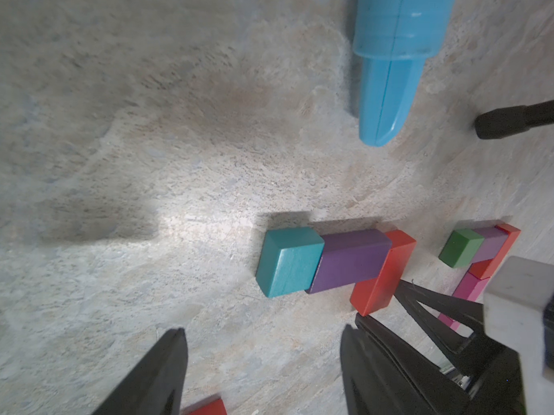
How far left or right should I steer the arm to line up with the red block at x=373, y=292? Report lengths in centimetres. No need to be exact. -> 8 centimeters to the right
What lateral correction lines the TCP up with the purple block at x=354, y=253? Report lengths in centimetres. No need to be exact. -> 5 centimeters to the right
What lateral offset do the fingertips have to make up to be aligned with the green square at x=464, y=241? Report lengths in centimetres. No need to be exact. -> 18 centimeters to the right
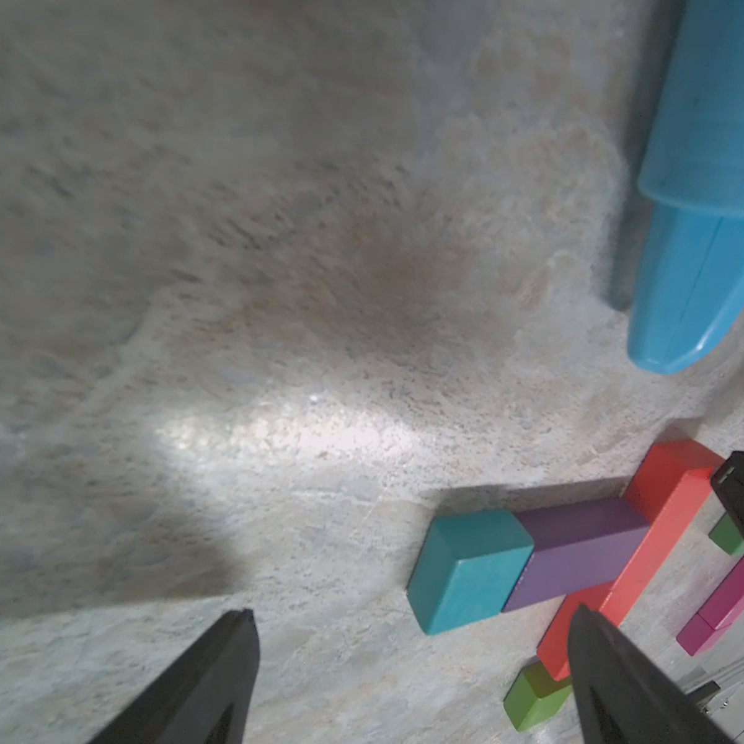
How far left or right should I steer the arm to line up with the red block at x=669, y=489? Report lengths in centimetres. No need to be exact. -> 9 centimeters to the right
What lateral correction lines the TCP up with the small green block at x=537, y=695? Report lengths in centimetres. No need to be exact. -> 6 centimeters to the right
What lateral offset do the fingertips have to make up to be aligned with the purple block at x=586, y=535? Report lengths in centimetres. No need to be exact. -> 6 centimeters to the right
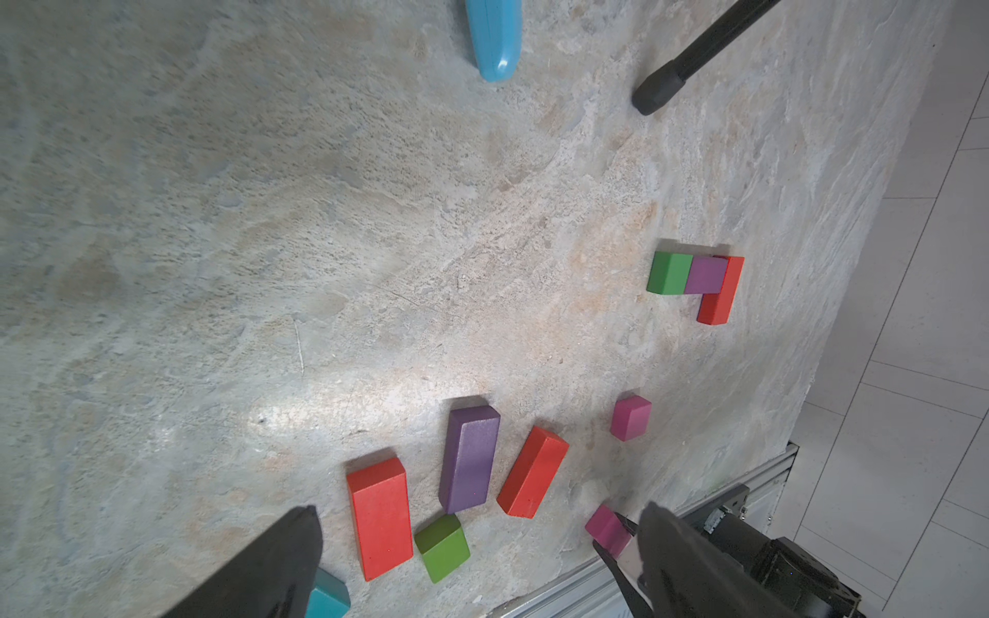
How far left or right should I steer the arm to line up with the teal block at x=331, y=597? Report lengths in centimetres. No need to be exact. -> 8 centimeters to the left
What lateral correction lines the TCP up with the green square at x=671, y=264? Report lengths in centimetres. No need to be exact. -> 14 centimeters to the right
